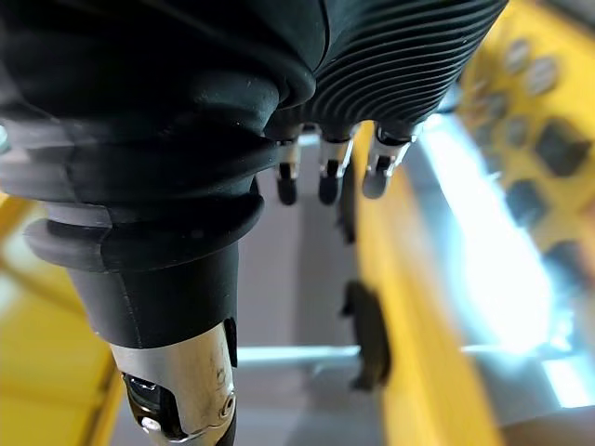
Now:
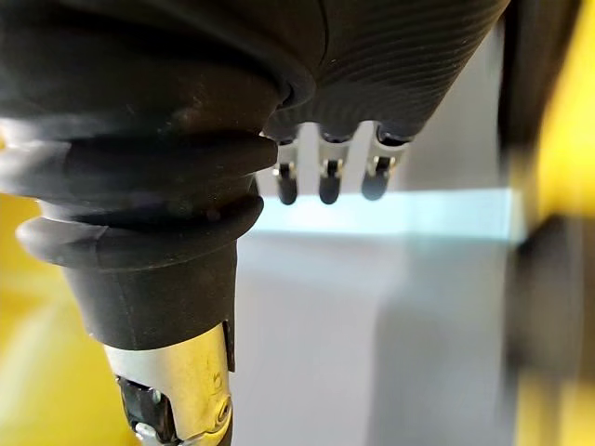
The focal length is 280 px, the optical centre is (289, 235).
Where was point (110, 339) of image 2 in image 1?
on the gripper
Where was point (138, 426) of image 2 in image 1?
on the gripper
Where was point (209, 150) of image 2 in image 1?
on the gripper
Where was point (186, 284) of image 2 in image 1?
on the gripper
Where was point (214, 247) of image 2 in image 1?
on the gripper
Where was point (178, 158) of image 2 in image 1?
on the gripper
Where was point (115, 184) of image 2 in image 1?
on the gripper
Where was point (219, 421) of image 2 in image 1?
on the gripper
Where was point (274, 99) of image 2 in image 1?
on the gripper
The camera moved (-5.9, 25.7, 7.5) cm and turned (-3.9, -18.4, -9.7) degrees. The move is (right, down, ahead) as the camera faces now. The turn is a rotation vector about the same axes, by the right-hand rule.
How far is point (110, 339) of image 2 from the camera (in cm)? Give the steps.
Match in image 1: it moves with the camera, so can't triangulate
Depth ≈ 7.4 cm
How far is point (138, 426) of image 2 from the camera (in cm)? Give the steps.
Match in image 1: it moves with the camera, so can't triangulate
Depth ≈ 8.4 cm
